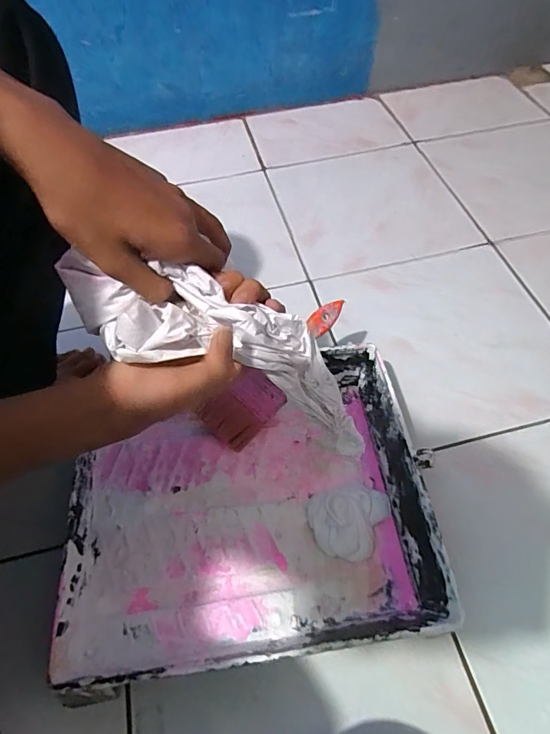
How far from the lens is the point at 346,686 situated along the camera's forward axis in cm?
39.0

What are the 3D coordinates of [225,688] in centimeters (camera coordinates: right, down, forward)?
(-4.6, 29.7, 39.8)

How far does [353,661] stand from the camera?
0.401 m

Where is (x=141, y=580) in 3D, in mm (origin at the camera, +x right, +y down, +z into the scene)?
(-127, 203, 411)

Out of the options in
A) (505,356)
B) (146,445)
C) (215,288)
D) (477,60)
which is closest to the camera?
(215,288)

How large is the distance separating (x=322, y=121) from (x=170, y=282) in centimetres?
75.9

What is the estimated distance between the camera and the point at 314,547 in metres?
0.444

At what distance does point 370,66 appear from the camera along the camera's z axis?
88.7 centimetres

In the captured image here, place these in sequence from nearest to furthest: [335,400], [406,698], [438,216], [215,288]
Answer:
[215,288] → [335,400] → [406,698] → [438,216]

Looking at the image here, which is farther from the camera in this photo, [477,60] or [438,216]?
[477,60]

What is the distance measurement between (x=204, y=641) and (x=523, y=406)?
1.461 feet

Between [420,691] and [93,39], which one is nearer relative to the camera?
[420,691]

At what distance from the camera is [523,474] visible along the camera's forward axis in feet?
1.611

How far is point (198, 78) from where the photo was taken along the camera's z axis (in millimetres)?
840

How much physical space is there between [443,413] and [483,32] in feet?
2.859

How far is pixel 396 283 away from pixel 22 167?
530 mm

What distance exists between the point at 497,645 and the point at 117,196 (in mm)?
493

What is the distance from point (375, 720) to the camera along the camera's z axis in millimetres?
376

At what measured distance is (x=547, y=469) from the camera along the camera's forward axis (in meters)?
0.493

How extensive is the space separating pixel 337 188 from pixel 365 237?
14.4 centimetres

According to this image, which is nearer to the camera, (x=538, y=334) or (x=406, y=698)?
(x=406, y=698)

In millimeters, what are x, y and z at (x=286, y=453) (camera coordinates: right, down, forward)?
(13, 100, 494)

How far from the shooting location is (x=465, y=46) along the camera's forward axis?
3.000ft
